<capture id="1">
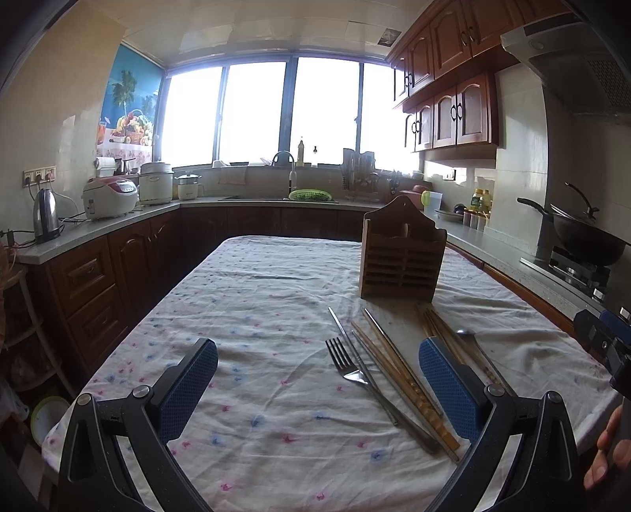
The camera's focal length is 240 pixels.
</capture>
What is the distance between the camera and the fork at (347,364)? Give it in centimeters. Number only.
26.5
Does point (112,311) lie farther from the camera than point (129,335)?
yes
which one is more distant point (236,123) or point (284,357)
point (236,123)
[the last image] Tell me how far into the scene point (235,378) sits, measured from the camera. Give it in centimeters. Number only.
22.8
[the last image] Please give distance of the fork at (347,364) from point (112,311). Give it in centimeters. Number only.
108.7
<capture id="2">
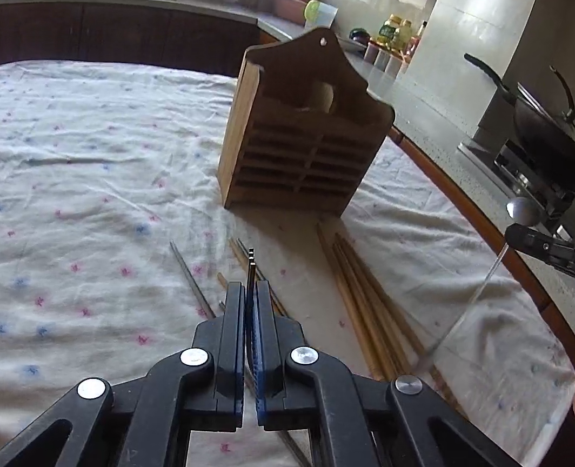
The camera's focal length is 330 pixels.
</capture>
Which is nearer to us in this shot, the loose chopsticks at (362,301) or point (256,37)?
loose chopsticks at (362,301)
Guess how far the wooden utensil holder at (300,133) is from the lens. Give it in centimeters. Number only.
28.6
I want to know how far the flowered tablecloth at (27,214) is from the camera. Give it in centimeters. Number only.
21.6
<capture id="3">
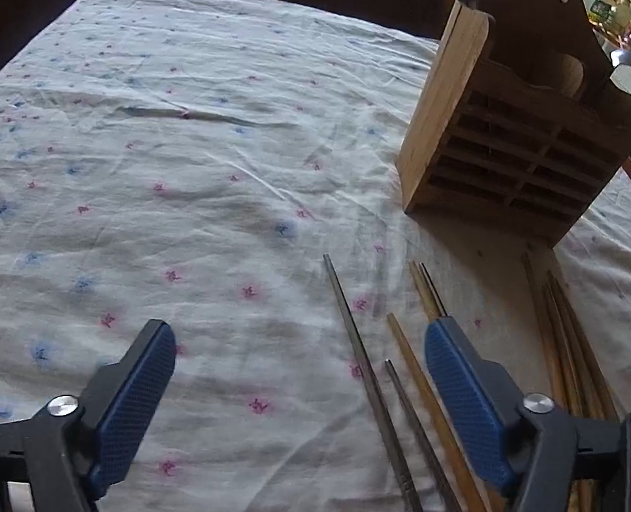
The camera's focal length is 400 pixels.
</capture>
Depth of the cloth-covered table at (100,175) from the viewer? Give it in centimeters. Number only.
21.4
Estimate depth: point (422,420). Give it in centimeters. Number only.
17.4
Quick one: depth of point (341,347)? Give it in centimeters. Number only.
18.9
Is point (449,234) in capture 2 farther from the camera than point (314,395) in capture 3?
yes
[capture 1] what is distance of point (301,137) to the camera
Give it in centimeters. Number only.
181.5
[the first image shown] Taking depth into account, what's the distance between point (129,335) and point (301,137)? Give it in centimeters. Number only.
196.9
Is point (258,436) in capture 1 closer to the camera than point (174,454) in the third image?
no
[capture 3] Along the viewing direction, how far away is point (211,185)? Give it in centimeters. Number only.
23.1
